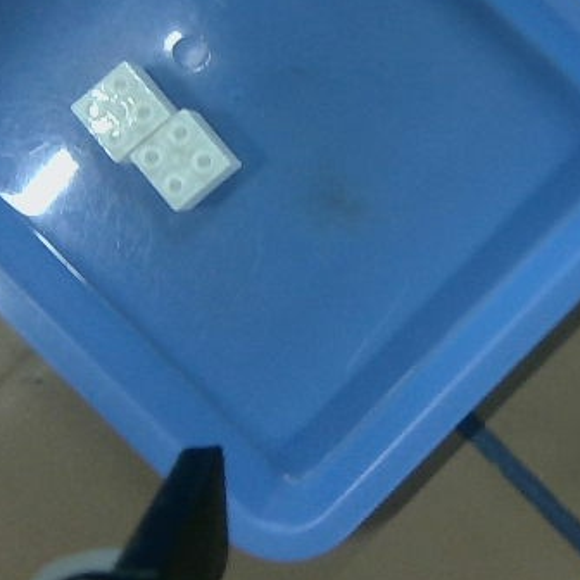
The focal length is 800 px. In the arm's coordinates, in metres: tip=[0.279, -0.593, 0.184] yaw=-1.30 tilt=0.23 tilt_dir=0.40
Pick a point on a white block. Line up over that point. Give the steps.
White block: at (185, 159)
Spot straight below the gripper: (450, 356)
Gap right in the picture ≈ -0.111 m
Gap up in the picture ≈ 0.086 m
Picture right, in the arm's axes = (cos(yaw), sin(yaw)) = (cos(-1.30), sin(-1.30)) = (0.267, -0.964)
Picture up, in the arm's axes = (-sin(yaw), cos(yaw)) = (0.964, 0.267)
Move = gap right × picture right + gap up × picture up = -0.111 × (0.267, -0.964) + 0.086 × (0.964, 0.267) = (0.053, 0.130) m
Target = tip + move = (0.279, -0.593) + (0.053, 0.130) = (0.332, -0.463) m
Length of the move = √(0.053² + 0.130²) = 0.140 m
Lined up before moving (within 0.02 m)? 0.140 ≥ 0.02, so no
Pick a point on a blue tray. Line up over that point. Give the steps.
Blue tray: at (458, 138)
Spot straight below the gripper: (450, 356)
Gap right in the picture ≈ 0.007 m
Gap up in the picture ≈ 0.095 m
Picture right, in the arm's axes = (cos(yaw), sin(yaw)) = (cos(-1.30), sin(-1.30)) = (0.267, -0.964)
Picture up, in the arm's axes = (-sin(yaw), cos(yaw)) = (0.964, 0.267)
Move = gap right × picture right + gap up × picture up = 0.007 × (0.267, -0.964) + 0.095 × (0.964, 0.267) = (0.093, 0.019) m
Target = tip + move = (0.279, -0.593) + (0.093, 0.019) = (0.372, -0.574) m
Length of the move = √(0.093² + 0.019²) = 0.095 m
Lined up before moving (within 0.02 m)? 0.095 ≥ 0.02, so no
